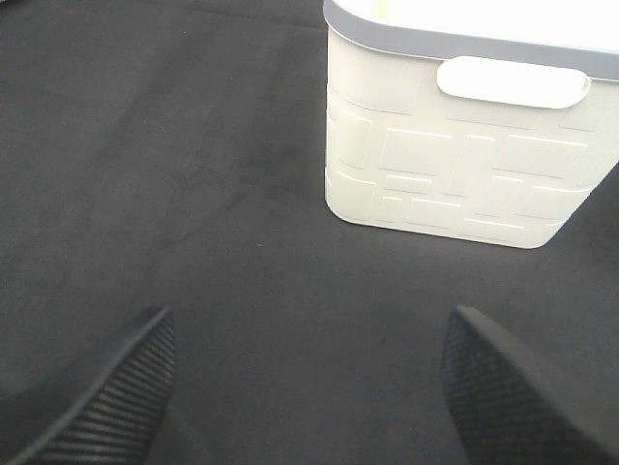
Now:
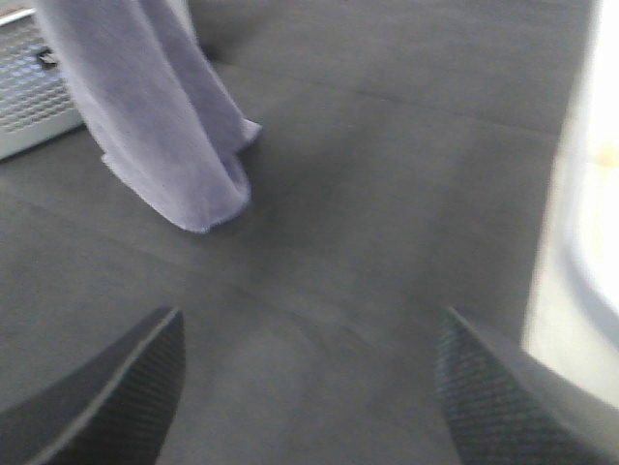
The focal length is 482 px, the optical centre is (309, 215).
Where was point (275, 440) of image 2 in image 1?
[162, 242]
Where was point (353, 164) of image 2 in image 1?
[196, 63]
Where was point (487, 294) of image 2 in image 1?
[310, 133]
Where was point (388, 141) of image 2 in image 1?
[223, 46]
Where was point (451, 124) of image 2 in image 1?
[271, 32]
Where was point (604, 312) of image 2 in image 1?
[342, 18]
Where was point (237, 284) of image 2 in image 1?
[108, 152]
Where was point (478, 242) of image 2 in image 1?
[300, 104]
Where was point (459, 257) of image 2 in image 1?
[288, 114]
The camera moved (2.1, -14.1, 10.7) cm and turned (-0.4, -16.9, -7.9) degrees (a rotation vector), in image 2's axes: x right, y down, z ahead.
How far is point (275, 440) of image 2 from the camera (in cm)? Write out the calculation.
In image 1: (162, 242)
Lens distortion: small
Without the rotation = (162, 242) rotated by (0.4, 16.9, 7.9) degrees = (306, 228)
Shift in y = 228 - 440 = -212 px
Pixels from centre = 228 - 215 = 13 px
Depth = (focal length * move down - pixels from centre * move ahead) / shift = (482 * (-14.1) - 13 * 10.7) / (-212) = (-6796.2 - 139.1) / (-212) = -6935.3 / (-212) = 32.7 cm
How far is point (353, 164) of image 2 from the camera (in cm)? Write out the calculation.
In image 1: (196, 63)
Lens distortion: small
Without the rotation = (196, 63) rotated by (0.4, 16.9, 7.9) degrees = (361, 58)
Shift in y = 58 - 164 = -106 px
Pixels from centre = 58 - 215 = -157 px
Depth = (focal length * move down - pixels from centre * move ahead) / shift = (482 * (-14.1) - (-157) * 10.7) / (-106) = (-6796.2 - (-1679.9)) / (-106) = -5116.3 / (-106) = 48.3 cm
